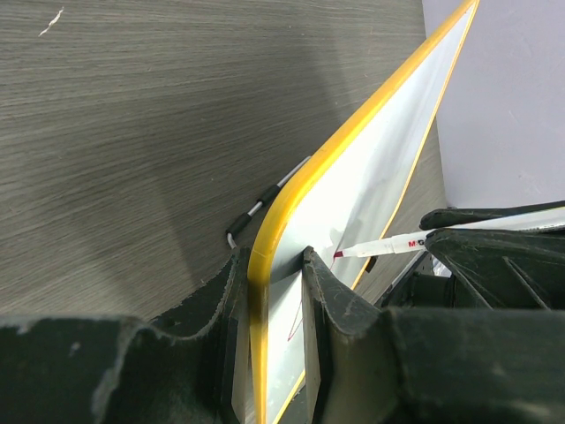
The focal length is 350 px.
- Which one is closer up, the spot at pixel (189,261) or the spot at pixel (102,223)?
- The spot at pixel (102,223)
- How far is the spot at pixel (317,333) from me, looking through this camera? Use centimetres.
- Approx. 9.0 cm
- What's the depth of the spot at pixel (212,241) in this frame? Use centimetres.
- Approx. 29.3 cm
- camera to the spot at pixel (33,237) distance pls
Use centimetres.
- Approx. 20.0 cm
